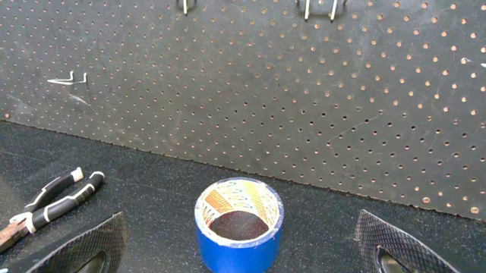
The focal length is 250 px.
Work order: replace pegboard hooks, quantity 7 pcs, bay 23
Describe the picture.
A blue roll of tape stands on a dark surface in front of a dark pegboard with a few metal hooks, with a black-and-white-handled hand tool at the left and gripper fingers at the bottom edge.
Using the camera on the wrist, should the hand be nudged up or down to point right at the tape roll at (239, 223)?
Down.
sideways move needed to align with the tape roll at (239, 223)?
0.005 m left.
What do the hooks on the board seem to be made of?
Metal wire
How far forward until the jaws are level with the tape roll at (239, 223)?
0.136 m.
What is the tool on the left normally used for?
It looks like pliers or cutters, which are used for gripping or cutting things such as wire.
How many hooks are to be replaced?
7 pcs
